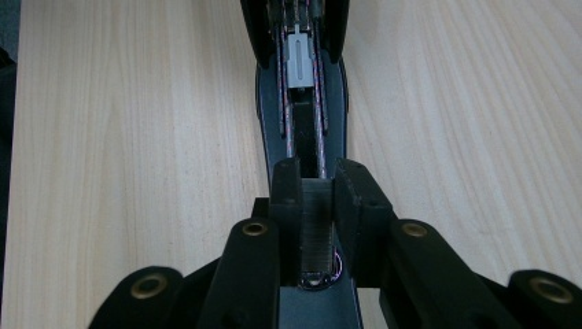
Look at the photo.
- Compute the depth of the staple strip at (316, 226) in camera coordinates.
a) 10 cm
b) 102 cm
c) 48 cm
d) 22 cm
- a)
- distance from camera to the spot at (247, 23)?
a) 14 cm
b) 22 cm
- a)
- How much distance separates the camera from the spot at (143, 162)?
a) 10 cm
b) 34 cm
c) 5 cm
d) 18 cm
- d)
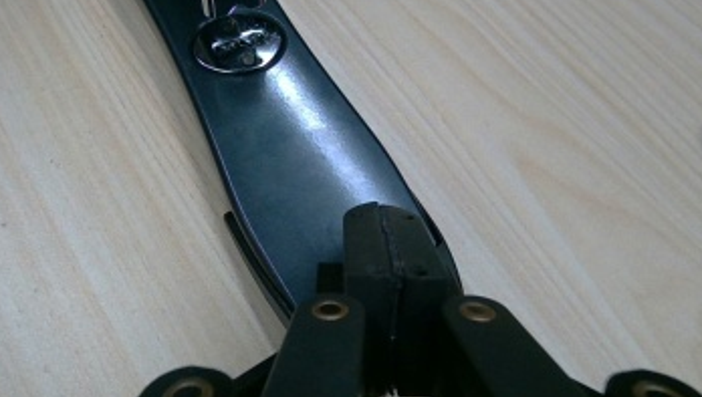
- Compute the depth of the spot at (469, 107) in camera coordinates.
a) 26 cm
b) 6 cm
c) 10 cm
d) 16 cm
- d)
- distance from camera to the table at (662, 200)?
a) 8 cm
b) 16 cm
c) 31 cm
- b)
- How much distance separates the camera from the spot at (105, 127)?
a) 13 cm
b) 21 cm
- a)
